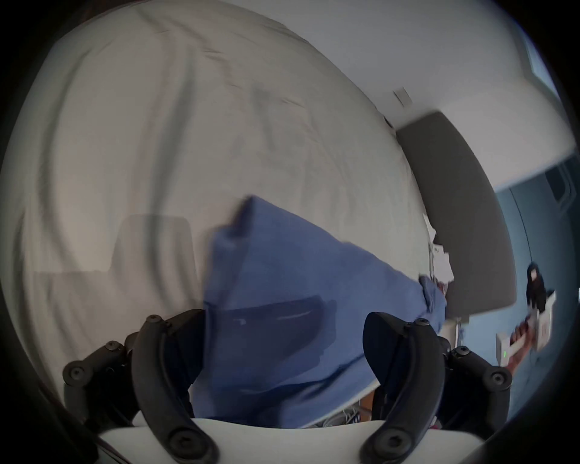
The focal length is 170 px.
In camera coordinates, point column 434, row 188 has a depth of 81 cm.
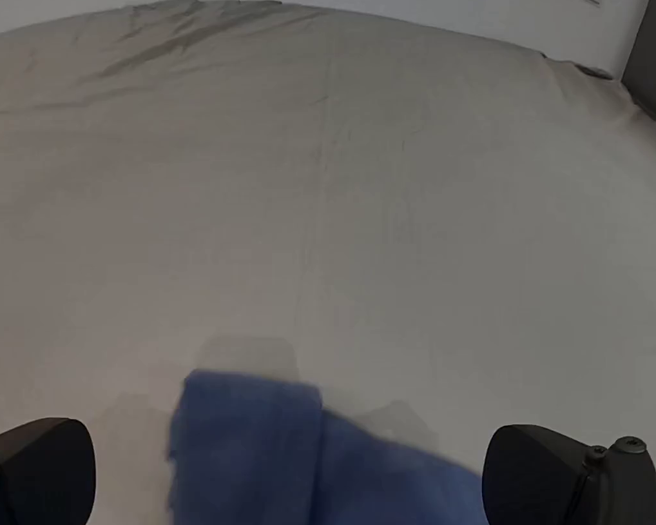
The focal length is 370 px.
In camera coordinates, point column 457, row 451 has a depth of 16 cm.
